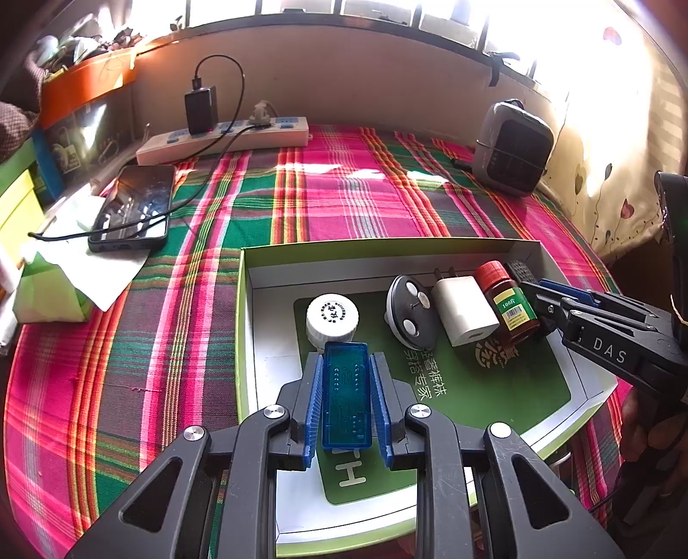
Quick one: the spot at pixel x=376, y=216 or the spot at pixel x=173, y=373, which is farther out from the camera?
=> spot at pixel x=376, y=216
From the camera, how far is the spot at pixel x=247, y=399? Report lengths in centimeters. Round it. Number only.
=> 10
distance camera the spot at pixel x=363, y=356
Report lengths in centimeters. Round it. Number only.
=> 12
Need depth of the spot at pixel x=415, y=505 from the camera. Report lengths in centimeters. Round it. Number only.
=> 9
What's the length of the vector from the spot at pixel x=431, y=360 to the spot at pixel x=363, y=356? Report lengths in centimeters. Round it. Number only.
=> 5
